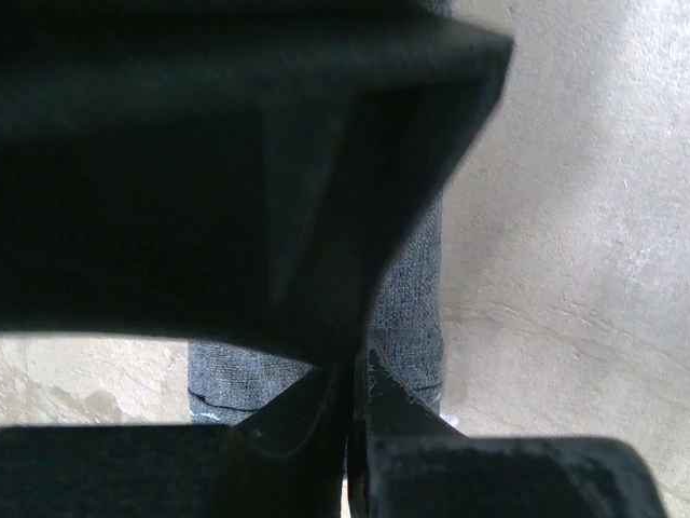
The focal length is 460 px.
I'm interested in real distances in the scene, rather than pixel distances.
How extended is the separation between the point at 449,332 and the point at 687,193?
0.293 feet

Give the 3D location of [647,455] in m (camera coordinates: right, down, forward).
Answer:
(0.114, 0.074, 0.164)

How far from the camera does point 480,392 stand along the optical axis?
6.80 inches

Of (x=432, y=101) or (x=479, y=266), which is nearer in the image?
(x=432, y=101)

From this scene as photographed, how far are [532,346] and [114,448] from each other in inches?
6.04

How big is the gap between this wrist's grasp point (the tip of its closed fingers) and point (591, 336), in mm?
83

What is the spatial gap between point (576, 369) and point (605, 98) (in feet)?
0.303

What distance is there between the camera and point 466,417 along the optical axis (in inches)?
6.98

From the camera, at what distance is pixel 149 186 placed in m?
0.056

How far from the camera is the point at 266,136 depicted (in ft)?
0.194

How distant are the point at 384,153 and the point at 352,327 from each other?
0.044 m

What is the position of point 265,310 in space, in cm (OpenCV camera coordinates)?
(-1.4, 0.9, 8.1)

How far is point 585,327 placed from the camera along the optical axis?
155 millimetres

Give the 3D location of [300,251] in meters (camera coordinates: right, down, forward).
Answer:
(-0.007, -0.001, 0.076)

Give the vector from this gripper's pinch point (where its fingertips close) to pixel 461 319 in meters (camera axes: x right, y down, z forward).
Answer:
(0.039, -0.004, 0.018)

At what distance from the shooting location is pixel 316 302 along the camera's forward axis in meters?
0.090

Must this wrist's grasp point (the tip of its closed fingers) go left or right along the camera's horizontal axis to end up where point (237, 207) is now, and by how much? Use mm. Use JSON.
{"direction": "left", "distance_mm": 19}

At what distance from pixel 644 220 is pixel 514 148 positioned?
4.8 cm

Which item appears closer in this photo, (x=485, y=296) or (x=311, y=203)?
(x=311, y=203)

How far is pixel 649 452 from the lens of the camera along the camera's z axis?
163mm

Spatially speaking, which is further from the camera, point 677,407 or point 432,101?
point 677,407

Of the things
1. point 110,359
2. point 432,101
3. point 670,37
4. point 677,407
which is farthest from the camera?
point 110,359

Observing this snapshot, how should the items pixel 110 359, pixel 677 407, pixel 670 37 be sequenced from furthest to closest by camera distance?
pixel 110 359 → pixel 677 407 → pixel 670 37

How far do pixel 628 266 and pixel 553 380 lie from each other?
0.049 m

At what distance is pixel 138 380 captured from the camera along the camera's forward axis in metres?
0.212

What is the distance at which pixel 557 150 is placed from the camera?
14.1cm

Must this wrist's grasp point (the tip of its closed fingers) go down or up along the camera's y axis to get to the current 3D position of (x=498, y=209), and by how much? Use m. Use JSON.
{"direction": "up", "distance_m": 0.043}
